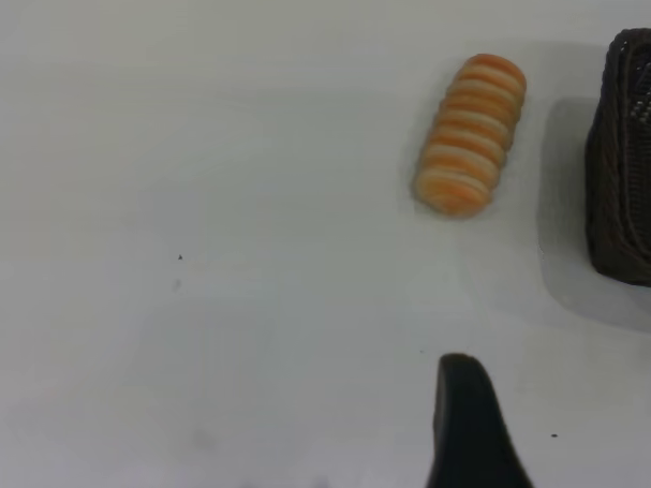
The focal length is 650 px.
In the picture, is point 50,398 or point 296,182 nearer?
point 50,398

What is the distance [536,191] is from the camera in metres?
0.538

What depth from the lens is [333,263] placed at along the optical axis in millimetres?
502

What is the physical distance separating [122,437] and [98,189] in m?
0.189

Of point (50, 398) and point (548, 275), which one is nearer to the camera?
point (50, 398)

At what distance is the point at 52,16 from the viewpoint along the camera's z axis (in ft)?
1.864

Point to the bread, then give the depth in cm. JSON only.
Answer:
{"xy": [470, 135], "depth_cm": 50.8}

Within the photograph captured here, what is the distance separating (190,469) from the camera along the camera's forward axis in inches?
17.35

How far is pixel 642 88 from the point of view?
20.42 inches

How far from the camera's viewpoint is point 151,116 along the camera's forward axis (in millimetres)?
539

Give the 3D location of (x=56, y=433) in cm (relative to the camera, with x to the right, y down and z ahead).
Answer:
(-18.0, 12.7, 44.4)

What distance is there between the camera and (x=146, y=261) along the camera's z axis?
0.493m

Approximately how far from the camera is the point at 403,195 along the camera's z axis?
1.734 feet

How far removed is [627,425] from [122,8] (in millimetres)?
525

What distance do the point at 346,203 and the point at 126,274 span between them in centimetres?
17.6

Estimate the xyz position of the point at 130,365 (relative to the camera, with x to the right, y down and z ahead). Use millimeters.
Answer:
(-137, 85, 464)

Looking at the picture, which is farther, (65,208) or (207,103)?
(207,103)

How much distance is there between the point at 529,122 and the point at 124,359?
0.378 metres
